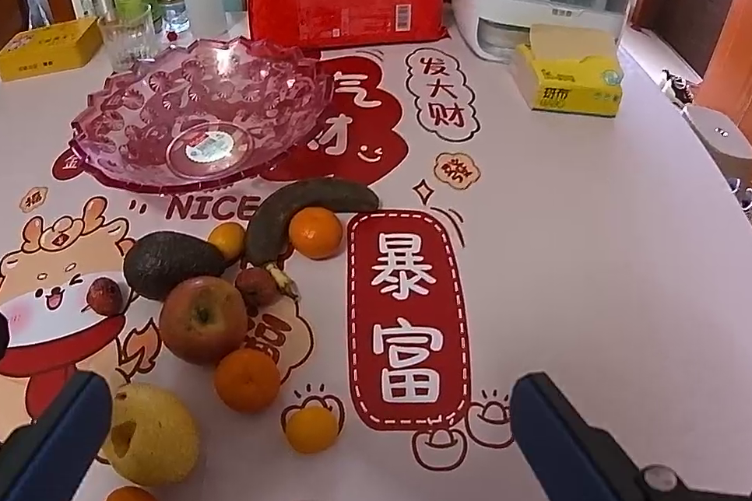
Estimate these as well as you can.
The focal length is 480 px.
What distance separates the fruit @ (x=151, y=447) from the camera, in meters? I'd estimate 0.254 meters.
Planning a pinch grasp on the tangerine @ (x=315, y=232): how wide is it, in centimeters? About 4.6 centimeters.
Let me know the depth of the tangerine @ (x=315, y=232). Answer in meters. Looks like 0.391 meters.
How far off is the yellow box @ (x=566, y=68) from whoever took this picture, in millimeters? Close to 520 millimeters.
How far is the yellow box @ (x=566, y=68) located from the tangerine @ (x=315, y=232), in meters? Close to 0.409 meters.
